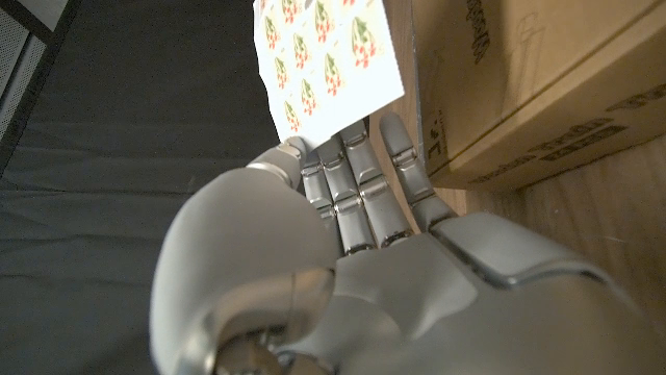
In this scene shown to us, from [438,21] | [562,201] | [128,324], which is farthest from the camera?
[128,324]

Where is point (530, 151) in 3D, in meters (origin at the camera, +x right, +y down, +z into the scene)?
(0.105, -0.020, 0.120)

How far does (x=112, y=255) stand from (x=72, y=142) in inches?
11.06

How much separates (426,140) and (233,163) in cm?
50.1

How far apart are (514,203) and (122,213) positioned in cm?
69.0

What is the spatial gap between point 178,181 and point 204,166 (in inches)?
2.60

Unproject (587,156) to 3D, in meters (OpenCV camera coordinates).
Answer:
(0.138, -0.018, 0.123)

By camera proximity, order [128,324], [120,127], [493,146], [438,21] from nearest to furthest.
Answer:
[493,146] < [438,21] < [128,324] < [120,127]

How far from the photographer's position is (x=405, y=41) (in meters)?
0.389

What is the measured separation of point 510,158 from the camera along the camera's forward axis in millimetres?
128

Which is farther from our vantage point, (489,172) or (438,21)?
(438,21)

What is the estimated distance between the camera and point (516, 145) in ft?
0.377

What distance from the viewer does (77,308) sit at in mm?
464

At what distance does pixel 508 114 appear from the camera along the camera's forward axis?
0.105m

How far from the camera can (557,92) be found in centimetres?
8.7

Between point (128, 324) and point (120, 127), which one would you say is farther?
point (120, 127)

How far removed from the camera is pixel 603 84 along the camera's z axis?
7.9 centimetres

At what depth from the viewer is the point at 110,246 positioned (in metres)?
0.497

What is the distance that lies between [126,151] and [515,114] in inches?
28.61

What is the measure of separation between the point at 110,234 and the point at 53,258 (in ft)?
0.354

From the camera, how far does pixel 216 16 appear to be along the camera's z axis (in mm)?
695

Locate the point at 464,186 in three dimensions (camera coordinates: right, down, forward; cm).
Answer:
(9.9, -0.4, 16.8)

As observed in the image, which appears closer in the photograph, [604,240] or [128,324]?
[604,240]
